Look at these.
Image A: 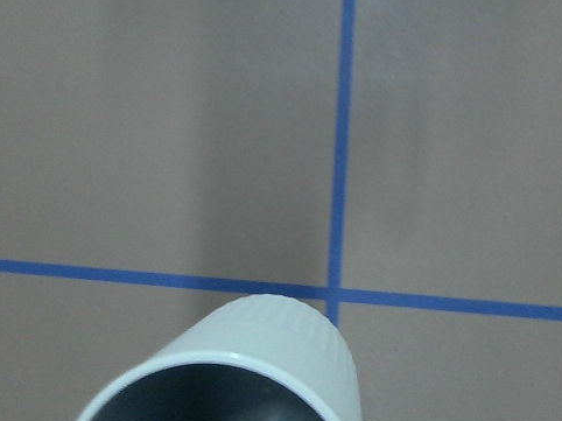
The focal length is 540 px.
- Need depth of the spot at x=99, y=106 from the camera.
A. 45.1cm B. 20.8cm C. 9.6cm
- A. 45.1cm
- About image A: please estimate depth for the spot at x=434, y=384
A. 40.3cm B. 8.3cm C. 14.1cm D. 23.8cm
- A. 40.3cm
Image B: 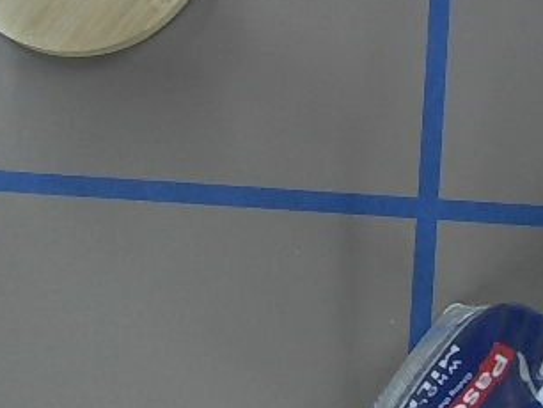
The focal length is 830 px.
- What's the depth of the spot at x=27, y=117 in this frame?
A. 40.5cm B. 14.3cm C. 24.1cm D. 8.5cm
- A. 40.5cm
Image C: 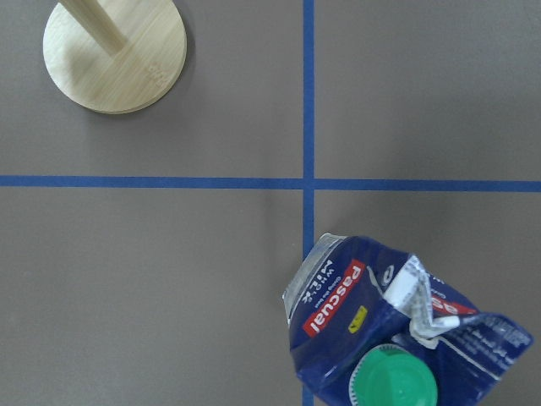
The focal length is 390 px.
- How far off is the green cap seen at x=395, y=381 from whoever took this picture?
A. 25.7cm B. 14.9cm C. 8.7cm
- B. 14.9cm
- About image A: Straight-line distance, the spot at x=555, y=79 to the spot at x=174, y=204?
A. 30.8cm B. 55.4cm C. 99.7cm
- A. 30.8cm
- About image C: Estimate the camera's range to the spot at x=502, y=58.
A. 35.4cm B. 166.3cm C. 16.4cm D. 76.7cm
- A. 35.4cm
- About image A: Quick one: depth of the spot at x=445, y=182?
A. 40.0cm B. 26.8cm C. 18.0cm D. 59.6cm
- A. 40.0cm
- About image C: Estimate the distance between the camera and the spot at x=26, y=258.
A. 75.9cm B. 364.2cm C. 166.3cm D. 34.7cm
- D. 34.7cm
